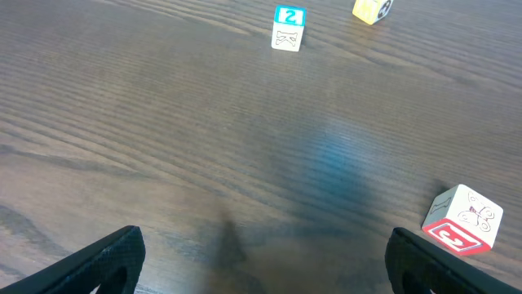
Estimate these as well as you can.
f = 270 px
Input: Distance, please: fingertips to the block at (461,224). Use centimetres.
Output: about 14.1 centimetres
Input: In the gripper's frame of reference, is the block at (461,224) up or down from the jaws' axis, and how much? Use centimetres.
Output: 4.2 centimetres down
